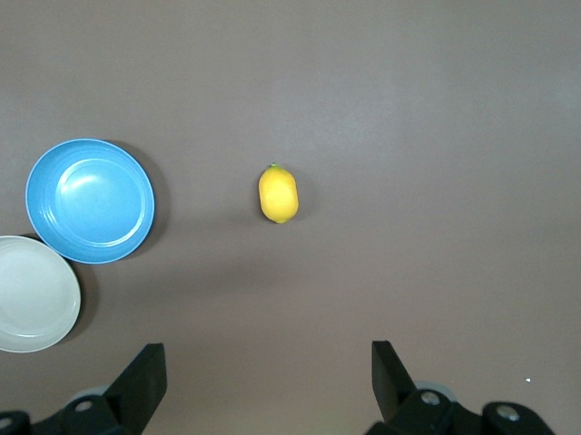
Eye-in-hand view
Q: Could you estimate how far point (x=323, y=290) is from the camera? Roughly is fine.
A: ~24 inches
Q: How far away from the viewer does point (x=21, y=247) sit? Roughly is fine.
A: ~22 inches
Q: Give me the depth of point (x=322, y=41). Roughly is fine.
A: ~21 inches
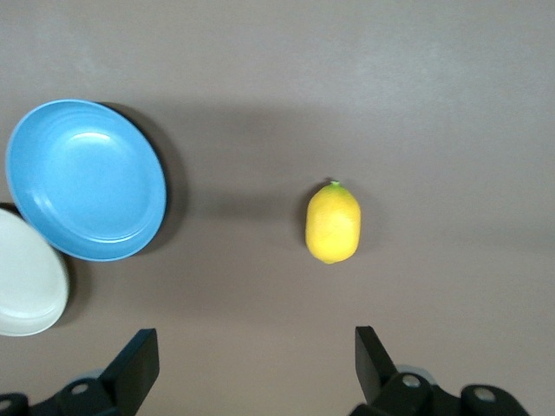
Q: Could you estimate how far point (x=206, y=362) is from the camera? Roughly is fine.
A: ~19 inches
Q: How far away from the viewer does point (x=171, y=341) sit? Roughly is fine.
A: ~19 inches
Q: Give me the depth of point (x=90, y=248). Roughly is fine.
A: ~17 inches
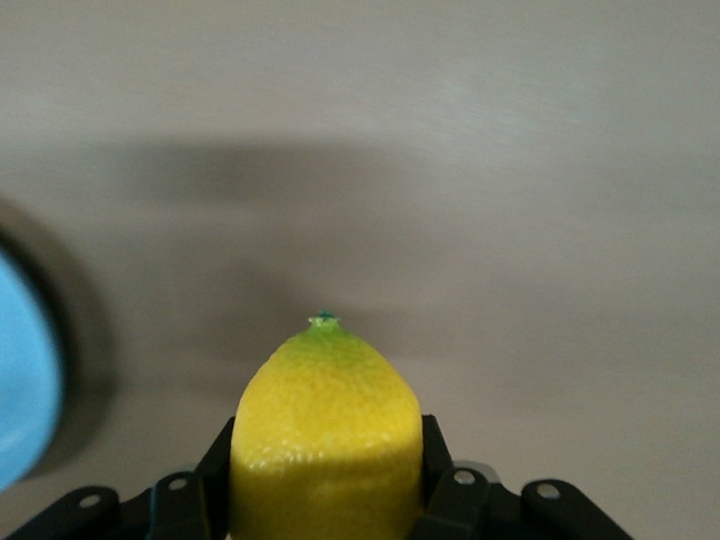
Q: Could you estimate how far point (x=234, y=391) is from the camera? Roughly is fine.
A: ~10 inches
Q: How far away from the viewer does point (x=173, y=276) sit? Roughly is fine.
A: ~10 inches
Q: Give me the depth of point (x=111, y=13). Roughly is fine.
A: ~8 inches
